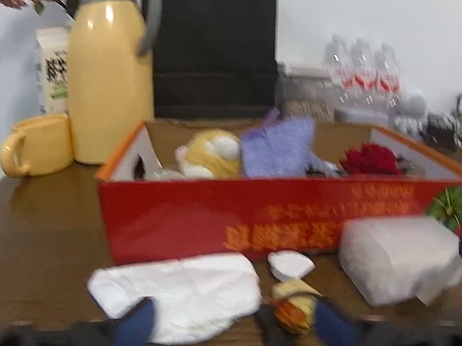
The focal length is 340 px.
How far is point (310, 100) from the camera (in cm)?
60.1
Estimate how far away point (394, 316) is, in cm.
20.1
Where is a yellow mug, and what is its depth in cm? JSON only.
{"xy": [37, 146], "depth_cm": 42.3}
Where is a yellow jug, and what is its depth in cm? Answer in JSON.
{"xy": [110, 41], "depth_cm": 40.3}
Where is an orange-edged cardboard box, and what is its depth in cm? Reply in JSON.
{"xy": [163, 220], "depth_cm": 22.9}
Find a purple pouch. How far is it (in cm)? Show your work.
Location: (273, 150)
Edges: (241, 148), (311, 147)
Apparent span = √((311 − 241)² + (148 − 147)²) = 70 px
Real span ≈ 5.9 cm
Depth = focal length × real span ÷ apparent span = 340 × 5.9 ÷ 70 = 28.7 cm
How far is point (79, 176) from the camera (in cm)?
43.3
